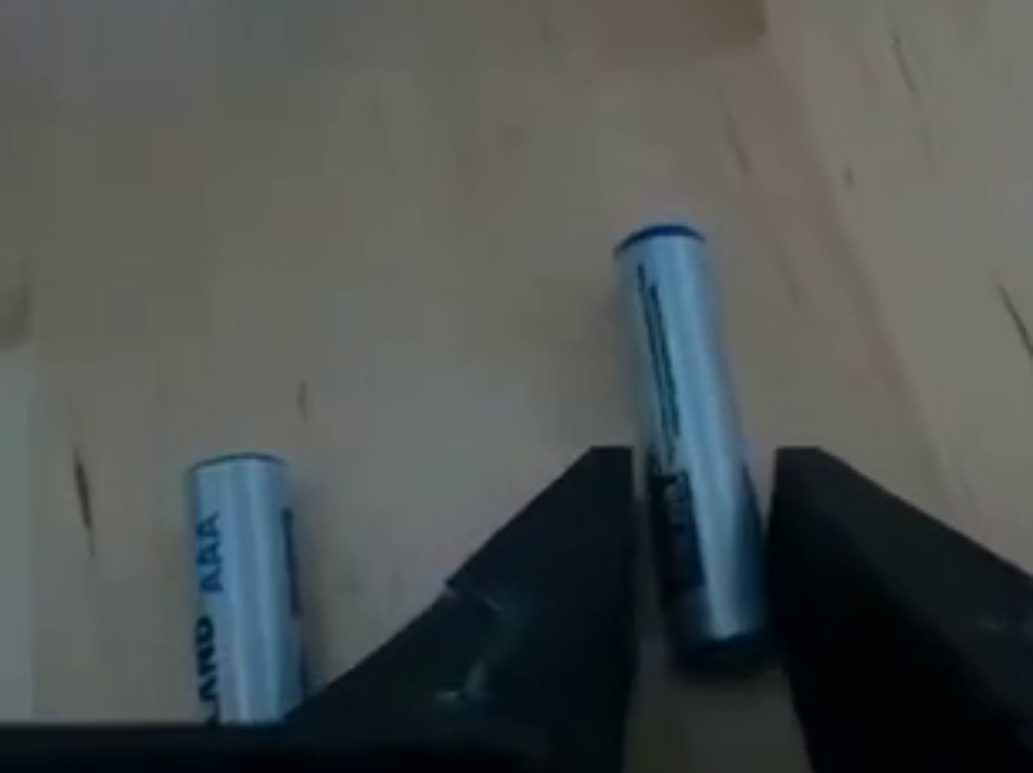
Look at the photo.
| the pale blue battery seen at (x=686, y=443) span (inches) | 1.7 |
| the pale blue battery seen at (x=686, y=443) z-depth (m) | 0.099 |
